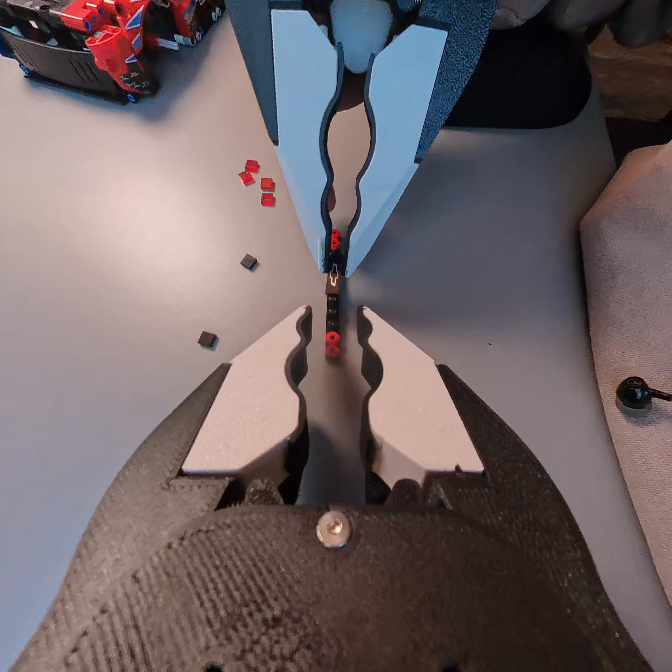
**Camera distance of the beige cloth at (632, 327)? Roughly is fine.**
Approximately 6 inches

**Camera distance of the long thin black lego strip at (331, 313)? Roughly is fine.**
Approximately 7 inches

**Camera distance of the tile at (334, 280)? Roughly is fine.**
Approximately 6 inches

